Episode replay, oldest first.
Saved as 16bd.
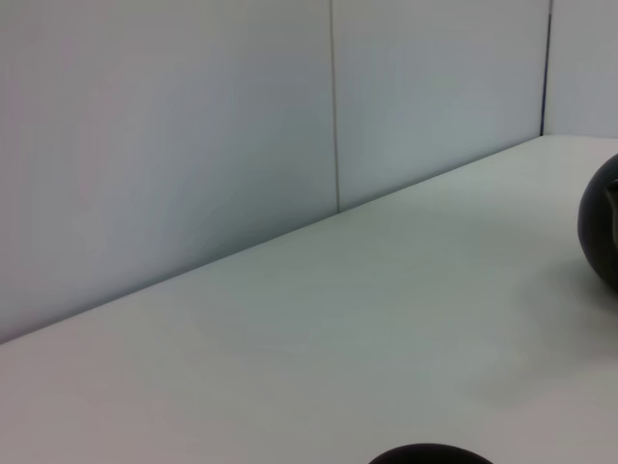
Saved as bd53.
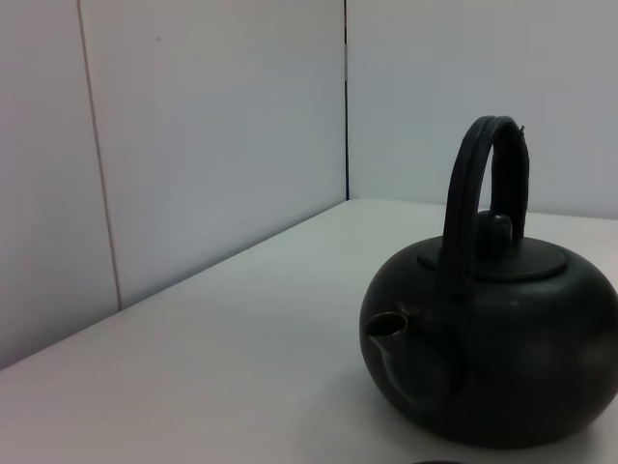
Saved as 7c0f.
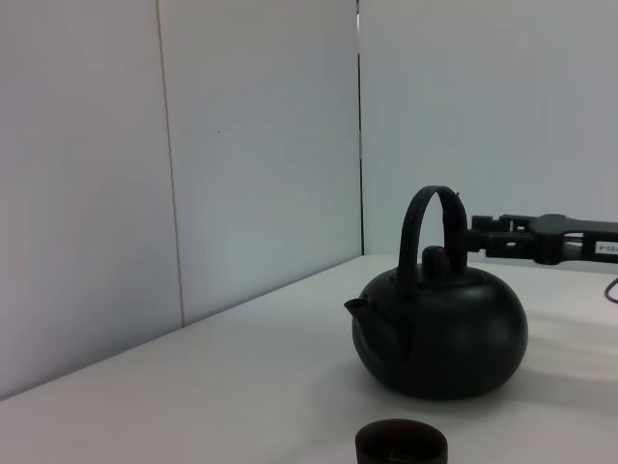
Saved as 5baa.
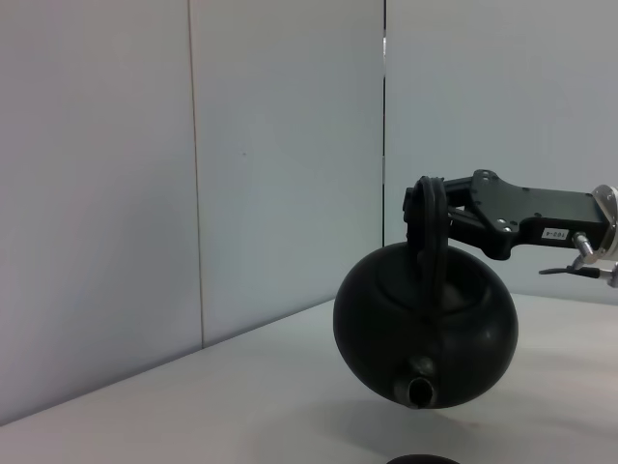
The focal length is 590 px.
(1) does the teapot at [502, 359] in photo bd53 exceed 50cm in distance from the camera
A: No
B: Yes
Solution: A
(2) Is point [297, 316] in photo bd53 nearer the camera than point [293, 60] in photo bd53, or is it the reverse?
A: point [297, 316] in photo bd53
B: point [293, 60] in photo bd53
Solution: A
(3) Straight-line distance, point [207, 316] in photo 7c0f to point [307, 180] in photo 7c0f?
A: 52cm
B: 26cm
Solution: B
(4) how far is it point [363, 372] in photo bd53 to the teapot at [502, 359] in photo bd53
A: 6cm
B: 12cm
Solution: B
